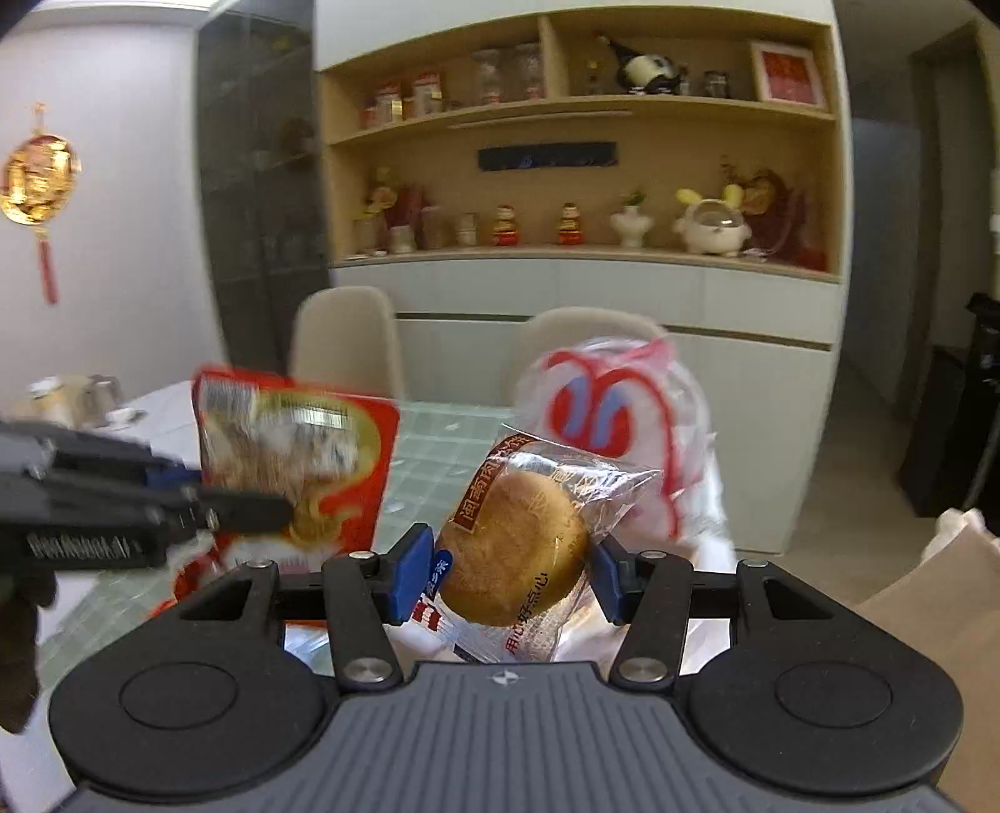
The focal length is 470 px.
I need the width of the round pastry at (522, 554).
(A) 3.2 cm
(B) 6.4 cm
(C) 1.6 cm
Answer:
(A)
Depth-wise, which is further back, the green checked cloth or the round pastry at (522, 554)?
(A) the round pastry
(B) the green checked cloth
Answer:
(B)
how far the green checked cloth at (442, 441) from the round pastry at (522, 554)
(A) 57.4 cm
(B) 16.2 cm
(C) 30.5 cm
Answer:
(A)
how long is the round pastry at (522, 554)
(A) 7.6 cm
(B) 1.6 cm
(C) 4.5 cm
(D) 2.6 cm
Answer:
(C)
